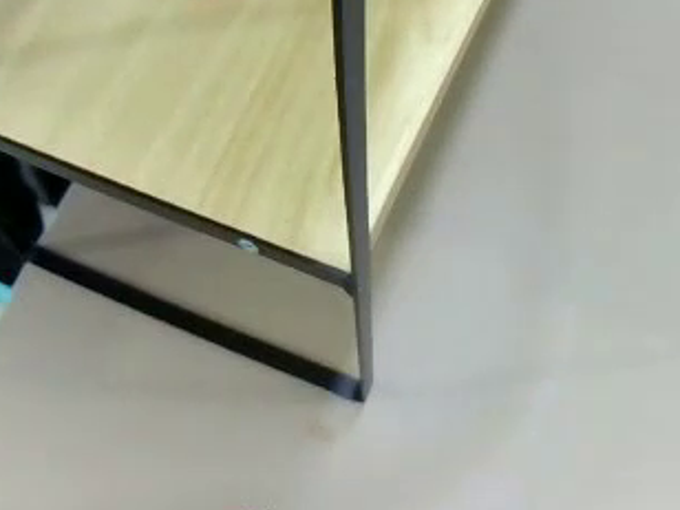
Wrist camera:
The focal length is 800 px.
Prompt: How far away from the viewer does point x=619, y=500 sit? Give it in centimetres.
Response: Approximately 36.6 centimetres.

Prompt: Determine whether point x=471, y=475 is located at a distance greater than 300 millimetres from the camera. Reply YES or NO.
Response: YES

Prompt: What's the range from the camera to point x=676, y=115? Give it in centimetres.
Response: Depth: 45.5 centimetres.

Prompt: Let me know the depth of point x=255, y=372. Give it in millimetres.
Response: 401 millimetres from the camera.

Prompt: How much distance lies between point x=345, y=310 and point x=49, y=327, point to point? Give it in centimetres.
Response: roughly 16.1 centimetres

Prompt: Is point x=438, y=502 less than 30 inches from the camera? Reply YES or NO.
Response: YES

